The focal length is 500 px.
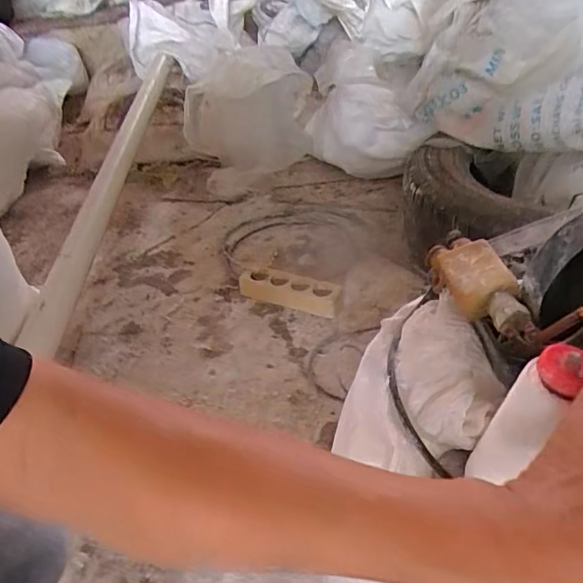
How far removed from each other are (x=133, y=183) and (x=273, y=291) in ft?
2.351

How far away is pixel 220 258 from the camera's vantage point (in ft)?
3.643

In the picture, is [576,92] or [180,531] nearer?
[180,531]

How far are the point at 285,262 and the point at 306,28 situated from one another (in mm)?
853

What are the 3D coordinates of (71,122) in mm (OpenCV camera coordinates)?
(-829, -636, 1867)

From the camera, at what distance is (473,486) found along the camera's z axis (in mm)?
201

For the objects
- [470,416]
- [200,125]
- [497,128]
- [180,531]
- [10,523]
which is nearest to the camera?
[180,531]

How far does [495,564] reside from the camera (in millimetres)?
176

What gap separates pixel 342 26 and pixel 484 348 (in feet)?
4.196

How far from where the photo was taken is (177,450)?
24.0 cm

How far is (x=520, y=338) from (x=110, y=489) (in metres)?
0.264

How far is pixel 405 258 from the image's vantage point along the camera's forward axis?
41.37 inches

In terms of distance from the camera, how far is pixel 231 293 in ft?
3.333

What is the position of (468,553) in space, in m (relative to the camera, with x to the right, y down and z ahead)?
(0.065, 0.096, 0.182)

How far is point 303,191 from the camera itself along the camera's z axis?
4.637 ft

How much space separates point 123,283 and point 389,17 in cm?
93.2

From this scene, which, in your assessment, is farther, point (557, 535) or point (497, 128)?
point (497, 128)

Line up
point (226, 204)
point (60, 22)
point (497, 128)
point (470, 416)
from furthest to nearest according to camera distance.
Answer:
point (60, 22) > point (226, 204) > point (497, 128) > point (470, 416)

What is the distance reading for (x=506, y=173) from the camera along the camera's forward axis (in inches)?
39.68

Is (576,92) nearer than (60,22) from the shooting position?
Yes

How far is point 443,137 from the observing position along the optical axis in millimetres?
1059

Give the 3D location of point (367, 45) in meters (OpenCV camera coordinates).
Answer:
(0.193, -0.624, 1.258)

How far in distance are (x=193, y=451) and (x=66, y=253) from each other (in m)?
0.787
